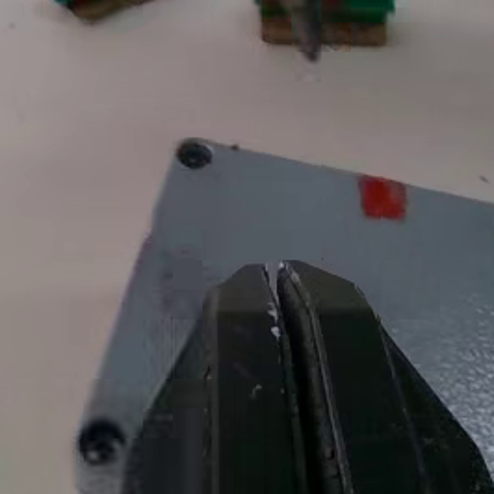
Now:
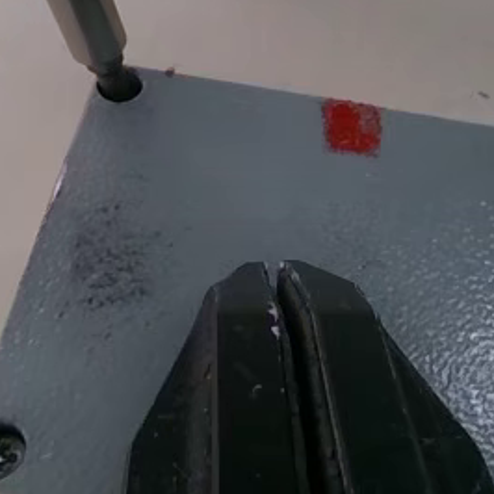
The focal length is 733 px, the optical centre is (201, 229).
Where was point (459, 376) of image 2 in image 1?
[466, 400]
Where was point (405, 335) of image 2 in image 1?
[425, 364]
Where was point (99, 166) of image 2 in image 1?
[179, 218]
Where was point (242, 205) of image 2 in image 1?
[295, 256]
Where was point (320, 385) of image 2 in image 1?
on the gripper
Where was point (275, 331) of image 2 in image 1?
on the gripper
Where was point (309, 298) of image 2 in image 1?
on the gripper
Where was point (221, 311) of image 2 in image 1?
on the gripper
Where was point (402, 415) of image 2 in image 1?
on the gripper
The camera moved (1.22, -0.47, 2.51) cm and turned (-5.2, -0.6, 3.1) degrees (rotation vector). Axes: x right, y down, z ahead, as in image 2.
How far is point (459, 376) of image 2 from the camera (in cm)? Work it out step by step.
Match in image 1: (466, 400)
Lens distortion: small
Corrected for the turn = (466, 400) rotated by (5.2, 0.6, -3.1) degrees = (477, 317)
Parallax in y = 317 - 376 = -59 px
Pixels from centre = 317 - 229 = 88 px
Depth = (focal length × move down - pixels from centre × move ahead) / parallax = (733 × (-0.47) - 88 × 2.51) / (-59) = (-344.51 - 220.88) / (-59) = -565.39 / (-59) = 9.6 cm
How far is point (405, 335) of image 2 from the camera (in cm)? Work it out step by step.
Match in image 1: (425, 364)
Lens distortion: small
Corrected for the turn = (425, 364) rotated by (5.2, 0.6, -3.1) degrees = (436, 284)
Parallax in y = 284 - 335 = -51 px
Pixels from centre = 284 - 229 = 55 px
Depth = (focal length × move down - pixels from centre × move ahead) / parallax = (733 × (-0.47) - 55 × 2.51) / (-51) = (-344.51 - 138.05) / (-51) = -482.56 / (-51) = 9.5 cm
